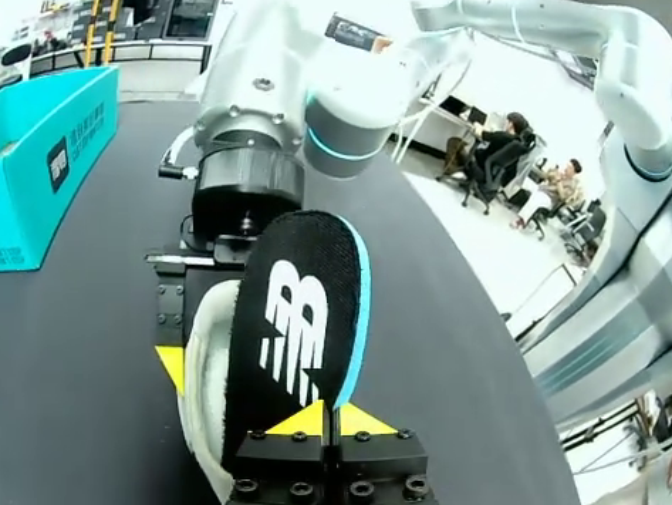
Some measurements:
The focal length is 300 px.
Operator: From this vantage point, how far off is the surface at (293, 352) in m?
Robot: ~0.112 m
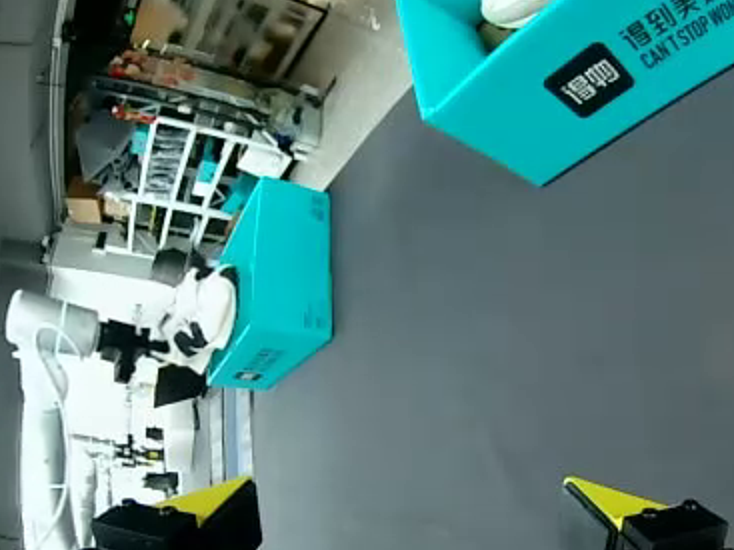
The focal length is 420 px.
Operator: From this vantage point, how far off is the surface at (253, 215) in m?
Robot: ~0.841 m
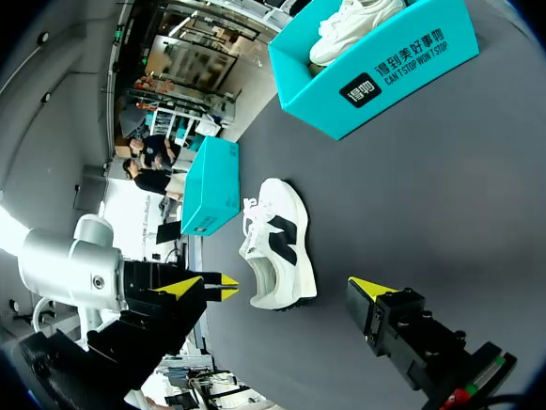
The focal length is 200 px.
Operator: From this vantage point, how far off is the surface at (151, 219) in m?
Robot: ~3.943 m
